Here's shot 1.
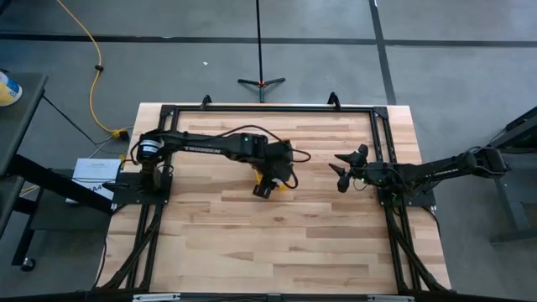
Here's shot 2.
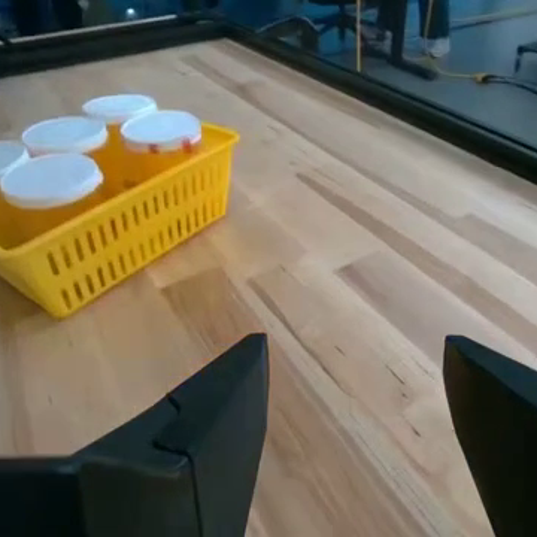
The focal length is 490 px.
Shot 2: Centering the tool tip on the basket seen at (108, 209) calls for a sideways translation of 4.5 in left.
